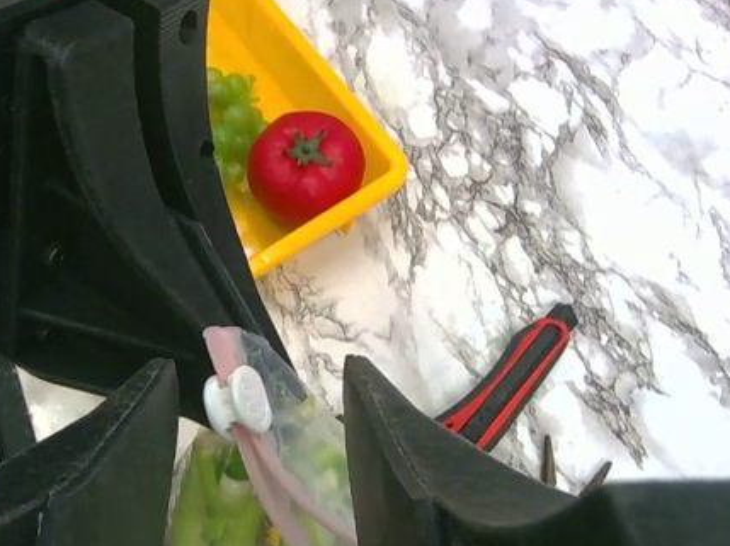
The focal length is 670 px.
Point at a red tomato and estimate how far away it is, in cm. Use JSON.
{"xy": [305, 162], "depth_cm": 44.5}
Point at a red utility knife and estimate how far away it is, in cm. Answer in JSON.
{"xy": [487, 412], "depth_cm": 44.7}
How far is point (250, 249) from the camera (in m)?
0.489
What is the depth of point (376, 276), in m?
0.492
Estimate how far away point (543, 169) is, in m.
0.530
